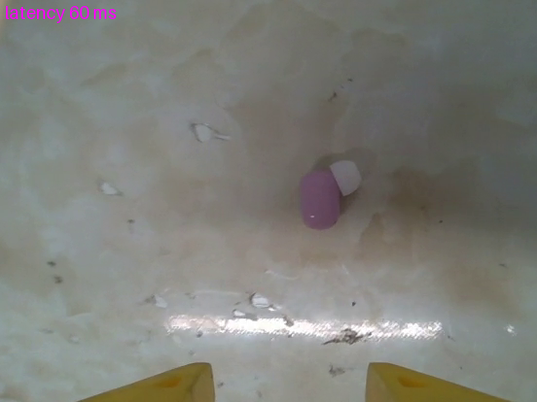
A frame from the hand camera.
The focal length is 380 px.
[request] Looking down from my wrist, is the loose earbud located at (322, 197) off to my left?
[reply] No
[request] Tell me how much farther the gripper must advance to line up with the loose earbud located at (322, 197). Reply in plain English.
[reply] The loose earbud located at (322, 197) is 0.058 meters ahead.
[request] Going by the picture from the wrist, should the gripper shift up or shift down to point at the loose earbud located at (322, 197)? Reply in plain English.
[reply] Up, in the camera frame.
